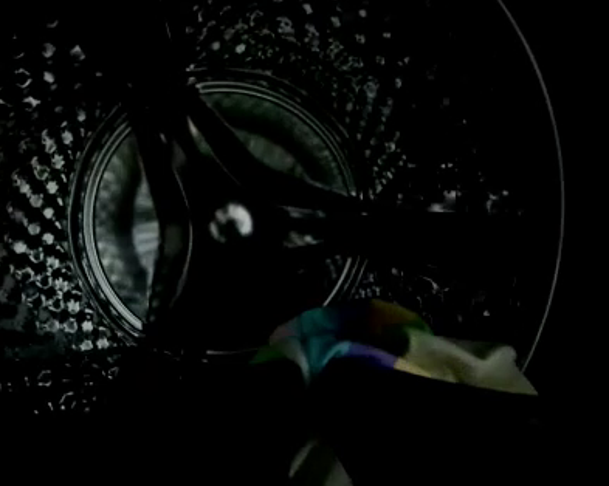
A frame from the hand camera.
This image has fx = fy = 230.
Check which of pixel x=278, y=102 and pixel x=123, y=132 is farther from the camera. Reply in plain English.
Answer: I think pixel x=278, y=102.
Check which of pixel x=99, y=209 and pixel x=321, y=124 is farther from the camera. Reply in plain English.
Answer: I think pixel x=321, y=124.
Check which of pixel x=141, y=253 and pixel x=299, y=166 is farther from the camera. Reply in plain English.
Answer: I think pixel x=299, y=166.
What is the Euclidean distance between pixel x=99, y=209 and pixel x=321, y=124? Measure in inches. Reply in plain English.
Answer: Roughly 15.7 inches.
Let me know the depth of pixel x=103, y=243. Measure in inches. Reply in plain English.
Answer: It's 11.9 inches away.
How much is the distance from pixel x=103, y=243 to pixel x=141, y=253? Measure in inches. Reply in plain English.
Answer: roughly 2.6 inches
